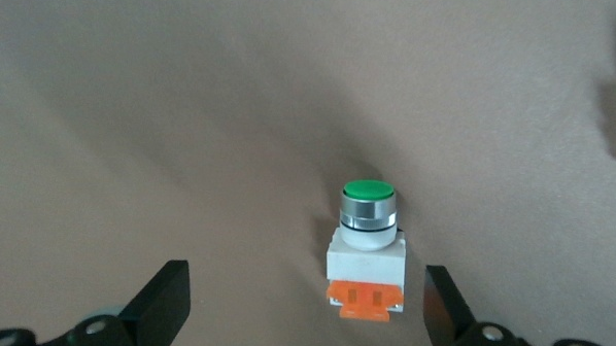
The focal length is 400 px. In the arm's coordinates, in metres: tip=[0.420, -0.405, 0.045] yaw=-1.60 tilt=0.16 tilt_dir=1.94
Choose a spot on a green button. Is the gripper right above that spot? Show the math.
Green button: pixel (365, 248)
Spot straight below the gripper: (328, 237)
Offset right in the image ≈ 0.022 m
Offset up in the image ≈ 0.008 m (as if seen from straight overhead; perspective puts the point's pixel below the landing spot)
Image right, in the arm's axes = (cos(yaw), sin(yaw)) = (cos(-1.60), sin(-1.60)) = (-0.029, -1.000)
Image up, in the arm's axes = (-sin(yaw), cos(yaw)) = (1.000, -0.029)
Move = offset right × image right + offset up × image up = 0.022 × (-0.029, -1.000) + 0.008 × (1.000, -0.029) = (0.007, -0.022) m
Target = tip + move = (0.420, -0.405) + (0.007, -0.022) = (0.427, -0.427) m
Distance to move = √(0.007² + (-0.022)²) = 0.023 m
Lined up (within 0.02 m)? 0.023 ≥ 0.02, so no
